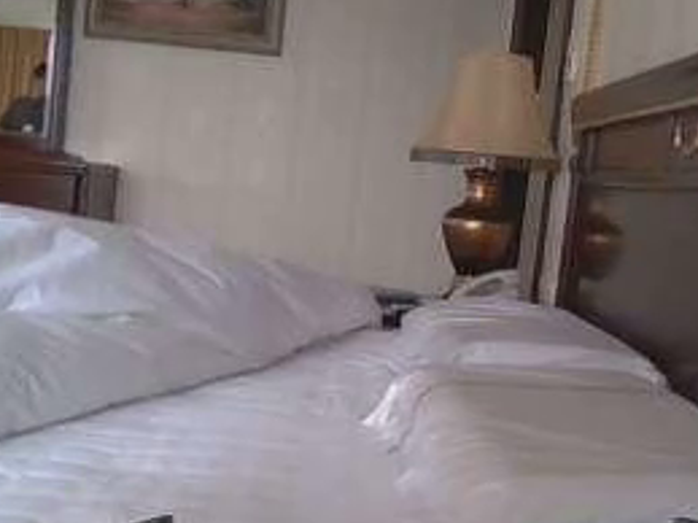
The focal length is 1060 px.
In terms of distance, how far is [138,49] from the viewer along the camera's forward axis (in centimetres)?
431.9

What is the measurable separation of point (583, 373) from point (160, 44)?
10.555 ft

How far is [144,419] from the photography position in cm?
144.5

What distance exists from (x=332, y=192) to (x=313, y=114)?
12.87 inches

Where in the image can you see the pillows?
(524, 354)

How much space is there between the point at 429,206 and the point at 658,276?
249.8 centimetres

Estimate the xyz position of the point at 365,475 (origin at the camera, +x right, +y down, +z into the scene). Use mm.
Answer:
(20, 255, 1244)

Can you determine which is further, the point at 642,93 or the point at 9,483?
the point at 642,93

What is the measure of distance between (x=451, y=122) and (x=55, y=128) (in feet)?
6.452

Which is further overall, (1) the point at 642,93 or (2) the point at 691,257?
(1) the point at 642,93

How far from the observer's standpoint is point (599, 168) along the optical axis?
237.9 cm

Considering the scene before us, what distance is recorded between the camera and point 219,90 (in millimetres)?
4333

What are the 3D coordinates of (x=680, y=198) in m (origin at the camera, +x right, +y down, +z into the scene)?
(0.572, -0.108, 1.811)

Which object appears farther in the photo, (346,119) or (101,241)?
(346,119)

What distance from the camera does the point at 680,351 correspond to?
1.741m

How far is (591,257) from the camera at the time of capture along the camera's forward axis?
2.401 m

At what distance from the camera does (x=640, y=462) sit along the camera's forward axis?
98.2 cm

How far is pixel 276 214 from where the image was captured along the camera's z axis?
4371 mm
